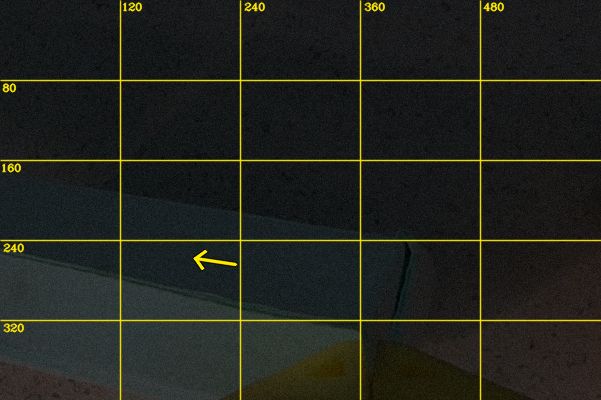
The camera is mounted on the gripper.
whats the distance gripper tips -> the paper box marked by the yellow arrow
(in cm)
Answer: 4 cm
